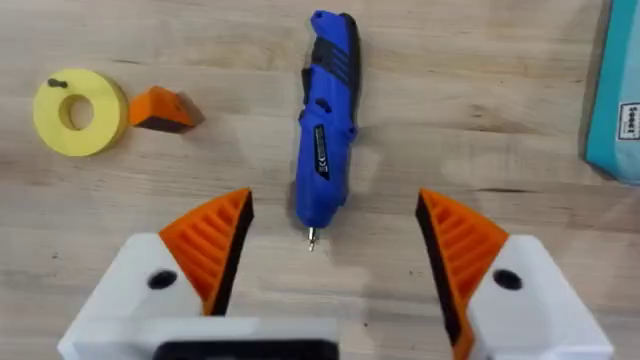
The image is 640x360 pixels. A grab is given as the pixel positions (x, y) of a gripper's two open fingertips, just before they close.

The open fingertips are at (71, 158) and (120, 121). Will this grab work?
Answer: No

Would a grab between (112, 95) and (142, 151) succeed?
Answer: No

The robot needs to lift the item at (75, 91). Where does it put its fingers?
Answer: [[83, 111], [91, 61]]

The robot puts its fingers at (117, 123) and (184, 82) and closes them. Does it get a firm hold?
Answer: Yes

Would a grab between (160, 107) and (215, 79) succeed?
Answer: No

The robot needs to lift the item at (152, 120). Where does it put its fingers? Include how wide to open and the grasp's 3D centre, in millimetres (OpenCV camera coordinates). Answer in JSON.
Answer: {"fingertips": [[136, 68], [173, 147]], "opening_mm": 77, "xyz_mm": [-148, -58, 320]}

